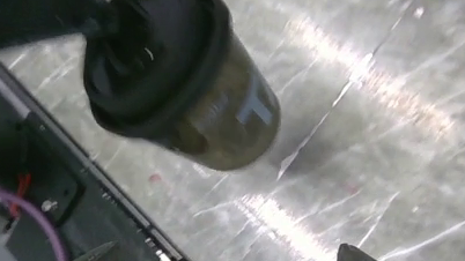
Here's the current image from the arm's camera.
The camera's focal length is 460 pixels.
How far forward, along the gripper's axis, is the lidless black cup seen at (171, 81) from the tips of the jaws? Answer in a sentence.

Along where the gripper points, the separation between its tips and the lidless black cup seen at (171, 81) is 9.1cm.

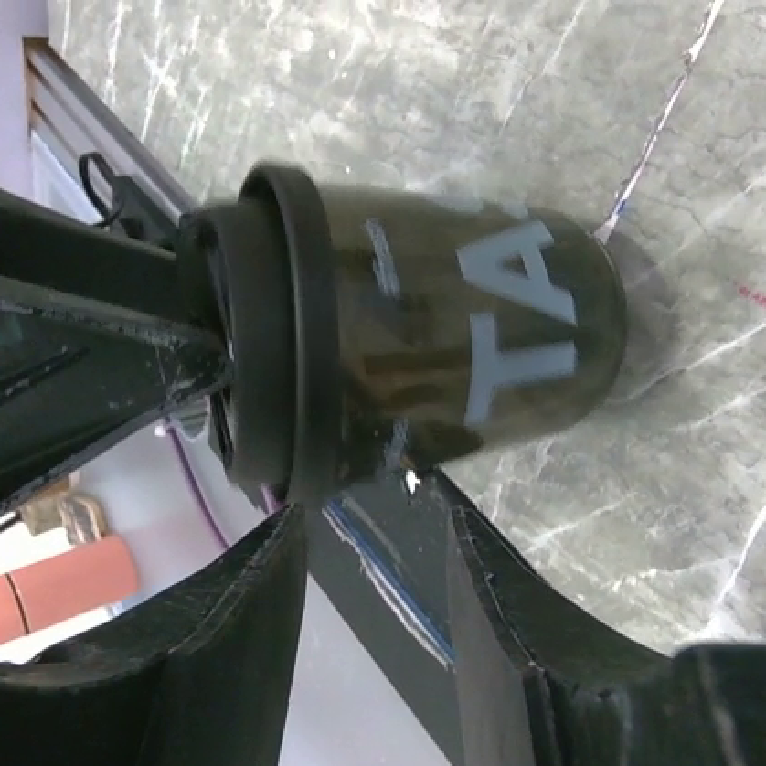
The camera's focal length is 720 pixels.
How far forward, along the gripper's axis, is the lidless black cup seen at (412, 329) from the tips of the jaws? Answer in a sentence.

Along where the gripper points, the separation between its tips and the lidless black cup seen at (412, 329) is 3.8cm.

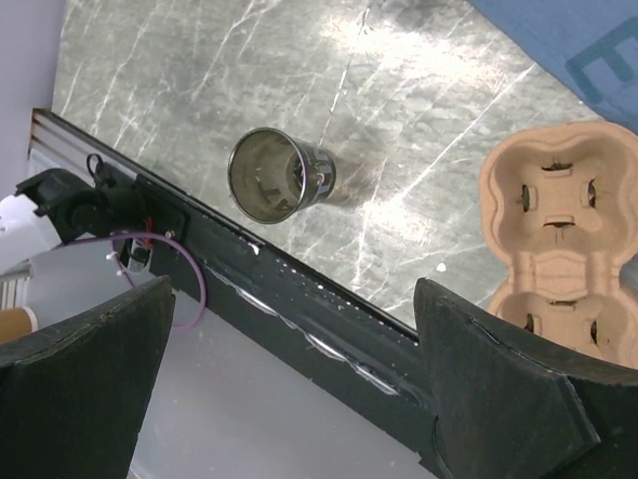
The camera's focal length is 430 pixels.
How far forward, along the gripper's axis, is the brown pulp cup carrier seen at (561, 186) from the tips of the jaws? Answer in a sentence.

Along where the gripper points, the separation between its tips and the brown pulp cup carrier seen at (561, 186) is 16.2cm.

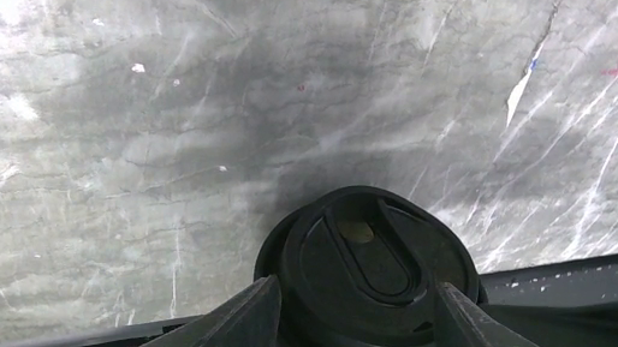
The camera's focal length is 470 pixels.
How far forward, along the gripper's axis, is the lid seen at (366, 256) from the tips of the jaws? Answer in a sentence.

Along where the gripper points, the separation between its tips and the lid seen at (366, 256) is 2.5cm.

